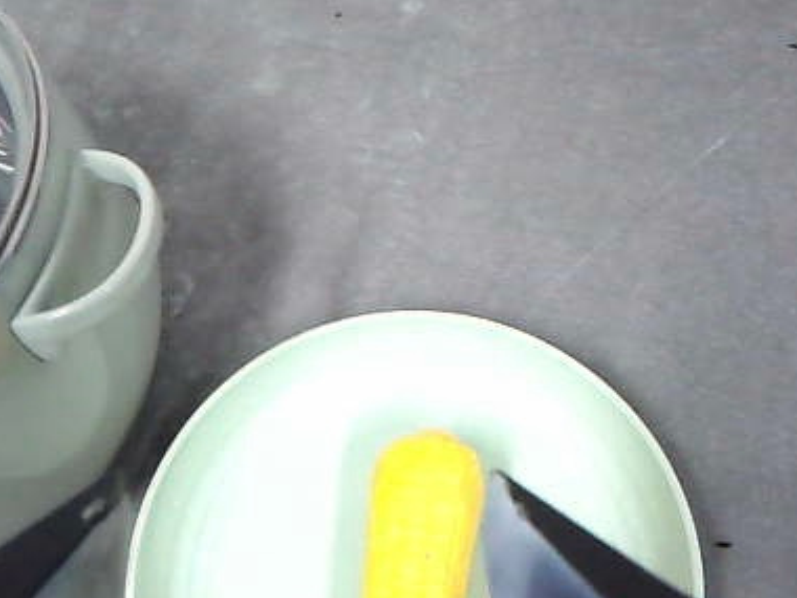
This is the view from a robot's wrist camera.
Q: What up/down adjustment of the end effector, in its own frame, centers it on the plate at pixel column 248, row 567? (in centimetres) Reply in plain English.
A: Jog 14.8 cm down.
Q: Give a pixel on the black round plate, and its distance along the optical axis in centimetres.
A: I can't answer that: there isn't a black round plate in the photo.
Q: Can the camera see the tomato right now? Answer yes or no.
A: No
